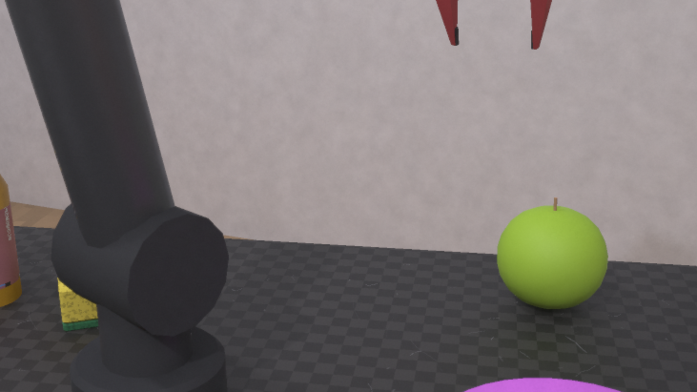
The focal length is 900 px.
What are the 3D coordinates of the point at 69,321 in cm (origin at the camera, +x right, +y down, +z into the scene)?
(-21.0, 9.4, 67.6)

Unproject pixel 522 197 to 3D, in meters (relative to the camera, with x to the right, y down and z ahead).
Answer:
(0.547, 0.006, 2.865)

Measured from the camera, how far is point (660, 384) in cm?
60.7

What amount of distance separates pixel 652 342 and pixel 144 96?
403mm

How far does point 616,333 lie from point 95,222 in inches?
15.29

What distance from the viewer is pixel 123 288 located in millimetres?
504

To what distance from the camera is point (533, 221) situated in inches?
27.09

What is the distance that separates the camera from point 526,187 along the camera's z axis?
112.15 inches

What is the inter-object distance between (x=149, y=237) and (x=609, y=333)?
35.8 centimetres

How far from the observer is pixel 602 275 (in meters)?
0.688

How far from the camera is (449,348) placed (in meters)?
0.653

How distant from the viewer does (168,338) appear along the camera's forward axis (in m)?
0.548

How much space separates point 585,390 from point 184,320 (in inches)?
10.00

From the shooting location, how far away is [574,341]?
662 millimetres

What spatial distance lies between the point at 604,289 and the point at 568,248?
0.096 meters

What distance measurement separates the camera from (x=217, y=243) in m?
0.544

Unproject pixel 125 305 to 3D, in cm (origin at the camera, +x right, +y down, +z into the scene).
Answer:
(-12.6, 6.2, 50.9)
